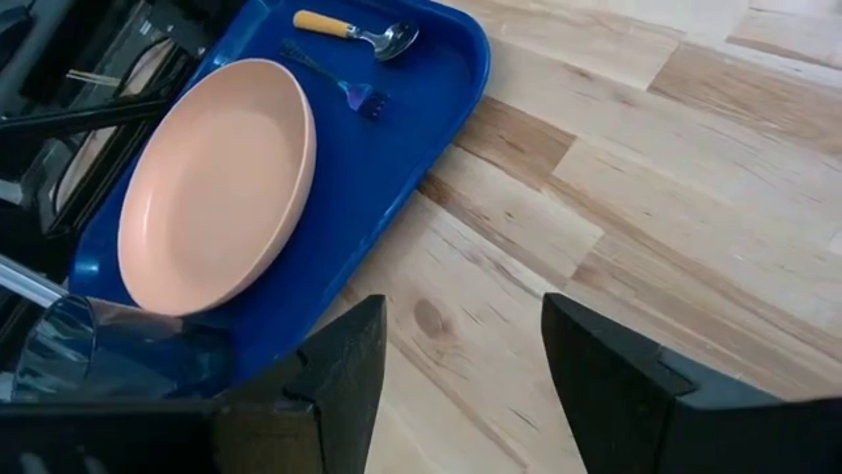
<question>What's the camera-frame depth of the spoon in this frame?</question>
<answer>about 0.372 m</answer>
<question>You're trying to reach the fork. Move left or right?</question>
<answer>left</answer>
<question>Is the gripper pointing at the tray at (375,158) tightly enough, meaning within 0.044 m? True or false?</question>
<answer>false</answer>
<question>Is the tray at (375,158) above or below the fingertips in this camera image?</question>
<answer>above</answer>
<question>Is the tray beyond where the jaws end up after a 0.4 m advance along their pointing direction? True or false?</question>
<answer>false</answer>
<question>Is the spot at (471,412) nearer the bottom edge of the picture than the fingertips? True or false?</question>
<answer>true</answer>
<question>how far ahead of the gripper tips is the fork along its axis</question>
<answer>about 0.288 m</answer>
